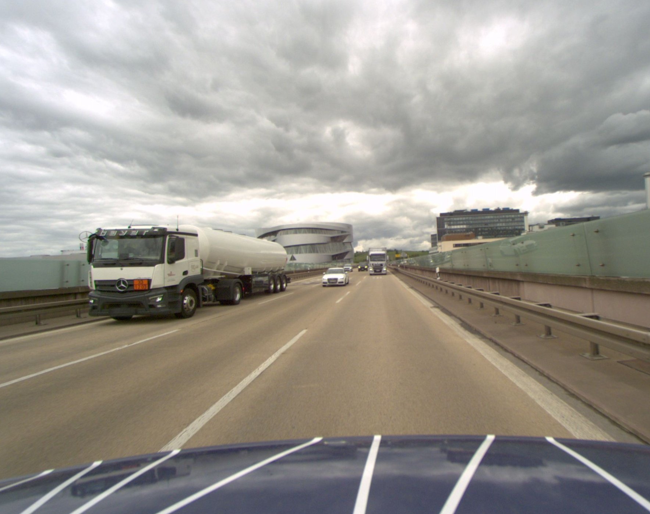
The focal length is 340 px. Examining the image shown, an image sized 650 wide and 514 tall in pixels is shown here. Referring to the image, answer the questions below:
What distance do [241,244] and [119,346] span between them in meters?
8.83

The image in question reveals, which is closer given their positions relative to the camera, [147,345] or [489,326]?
[489,326]

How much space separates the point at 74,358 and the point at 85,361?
0.57m

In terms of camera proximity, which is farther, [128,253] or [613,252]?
[128,253]

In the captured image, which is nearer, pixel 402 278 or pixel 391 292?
pixel 391 292

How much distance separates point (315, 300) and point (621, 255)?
12947mm

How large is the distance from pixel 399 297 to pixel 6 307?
13.6 m

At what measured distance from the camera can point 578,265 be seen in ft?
19.2

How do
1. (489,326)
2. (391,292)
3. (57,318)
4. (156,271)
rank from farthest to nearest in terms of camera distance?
(391,292), (57,318), (156,271), (489,326)

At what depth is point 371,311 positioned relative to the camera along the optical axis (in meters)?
11.7

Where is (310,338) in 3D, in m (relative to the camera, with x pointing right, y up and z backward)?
(-0.26, -1.92, -8.05)

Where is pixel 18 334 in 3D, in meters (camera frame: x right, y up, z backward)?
(-8.40, -2.19, -10.88)

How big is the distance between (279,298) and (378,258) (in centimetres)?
2875

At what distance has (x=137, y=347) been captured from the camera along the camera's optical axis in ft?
27.2

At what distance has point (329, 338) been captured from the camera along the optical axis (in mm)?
7912

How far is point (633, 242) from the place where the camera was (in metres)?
4.40

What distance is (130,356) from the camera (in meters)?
7.40

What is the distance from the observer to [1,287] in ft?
38.0

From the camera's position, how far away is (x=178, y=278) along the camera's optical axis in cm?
1149

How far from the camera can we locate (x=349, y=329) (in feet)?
28.9

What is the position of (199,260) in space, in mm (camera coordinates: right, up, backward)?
(-4268, -139, -12739)

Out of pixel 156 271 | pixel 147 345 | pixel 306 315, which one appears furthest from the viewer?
pixel 306 315

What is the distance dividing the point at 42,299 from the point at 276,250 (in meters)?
11.2
